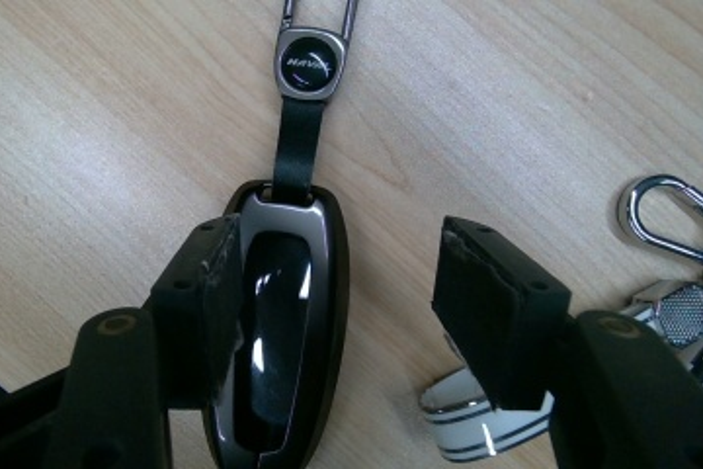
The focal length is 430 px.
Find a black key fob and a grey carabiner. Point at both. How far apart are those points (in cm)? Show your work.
Black key fob: at (264, 419), depth ≈ 11.8 cm
Grey carabiner: at (696, 200), depth ≈ 12.5 cm
Difference across the image ≈ 14.2 cm
Depth difference = 12.5 - 11.8 = 0.7 cm
Distance = √(difference across the image² + depth difference²) = √(14.2² + 0.7²) = 14.2 cm
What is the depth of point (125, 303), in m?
0.133
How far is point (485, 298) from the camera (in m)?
0.080
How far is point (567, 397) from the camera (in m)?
0.066
